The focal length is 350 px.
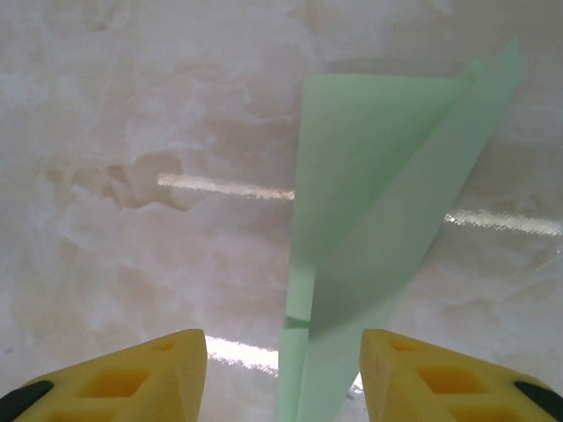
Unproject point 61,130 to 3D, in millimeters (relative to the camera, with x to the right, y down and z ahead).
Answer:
(-110, -42, 170)

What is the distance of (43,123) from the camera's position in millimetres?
172

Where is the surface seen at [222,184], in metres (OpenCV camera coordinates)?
(-0.027, -0.014, 0.156)

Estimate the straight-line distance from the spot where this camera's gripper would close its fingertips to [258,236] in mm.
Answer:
68

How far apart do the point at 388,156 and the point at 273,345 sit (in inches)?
3.84

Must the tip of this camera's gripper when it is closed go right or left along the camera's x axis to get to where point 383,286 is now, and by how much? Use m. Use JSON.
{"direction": "right", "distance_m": 0.042}

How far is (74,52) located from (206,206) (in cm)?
10.0

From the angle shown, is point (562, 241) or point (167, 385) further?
point (562, 241)

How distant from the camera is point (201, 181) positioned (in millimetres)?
158

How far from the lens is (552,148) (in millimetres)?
130

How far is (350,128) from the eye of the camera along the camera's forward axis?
0.468ft

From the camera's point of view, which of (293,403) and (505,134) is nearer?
(505,134)

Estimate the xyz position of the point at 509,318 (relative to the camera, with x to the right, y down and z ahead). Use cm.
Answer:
(9.2, 4.2, 13.7)

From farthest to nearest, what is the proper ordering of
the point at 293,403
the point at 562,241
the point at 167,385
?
1. the point at 293,403
2. the point at 562,241
3. the point at 167,385

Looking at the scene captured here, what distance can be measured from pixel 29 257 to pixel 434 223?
0.199 m

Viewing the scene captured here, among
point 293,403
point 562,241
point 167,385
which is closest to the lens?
point 167,385

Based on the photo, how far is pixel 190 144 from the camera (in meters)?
0.157

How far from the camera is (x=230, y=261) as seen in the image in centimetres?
15.8

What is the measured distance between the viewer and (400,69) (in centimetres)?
13.9

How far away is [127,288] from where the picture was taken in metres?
0.170

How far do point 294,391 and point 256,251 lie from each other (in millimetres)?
67

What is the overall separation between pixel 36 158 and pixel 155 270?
0.085 meters

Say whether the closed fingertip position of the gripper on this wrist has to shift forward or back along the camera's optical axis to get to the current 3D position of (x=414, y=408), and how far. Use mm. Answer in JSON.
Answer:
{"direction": "back", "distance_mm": 36}

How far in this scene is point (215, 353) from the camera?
0.163 metres

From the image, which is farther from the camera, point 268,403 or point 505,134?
point 268,403

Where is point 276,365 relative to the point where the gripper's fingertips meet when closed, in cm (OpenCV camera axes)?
(-0.3, 3.4, 6.5)

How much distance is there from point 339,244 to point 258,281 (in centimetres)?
4.1
